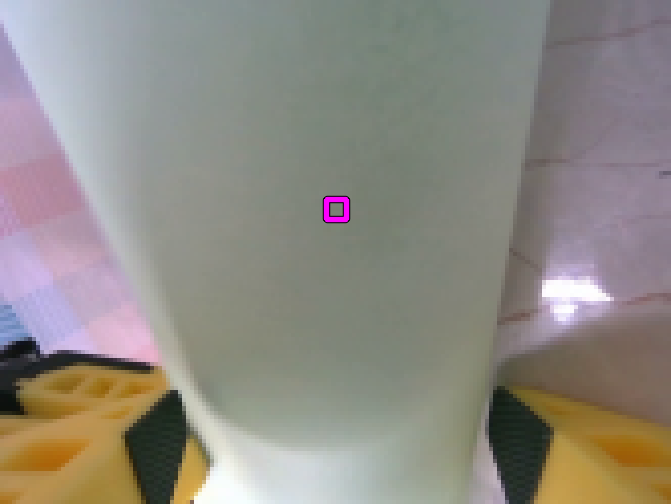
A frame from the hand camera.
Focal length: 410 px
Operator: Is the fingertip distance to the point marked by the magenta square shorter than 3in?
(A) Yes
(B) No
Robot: (A)
